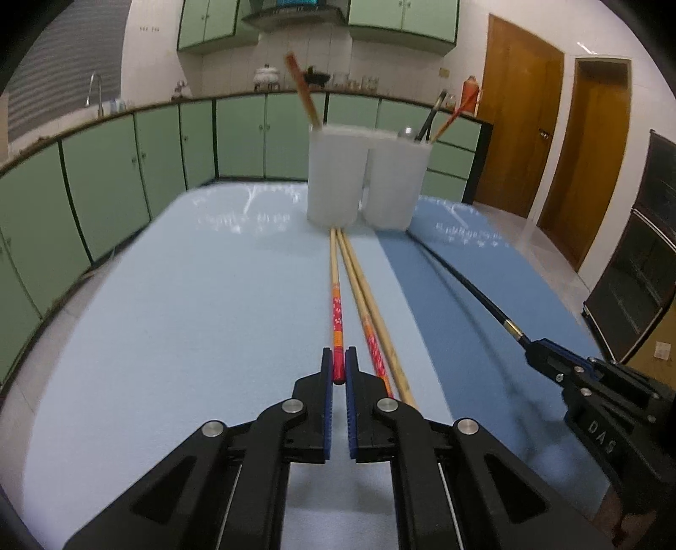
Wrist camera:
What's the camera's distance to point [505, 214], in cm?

About 213.0 cm

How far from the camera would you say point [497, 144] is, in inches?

About 71.8 in

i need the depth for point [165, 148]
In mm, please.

About 1210 mm

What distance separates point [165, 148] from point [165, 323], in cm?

About 168.3 cm

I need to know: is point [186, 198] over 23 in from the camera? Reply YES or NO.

NO

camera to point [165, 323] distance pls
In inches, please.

About 7.1 in

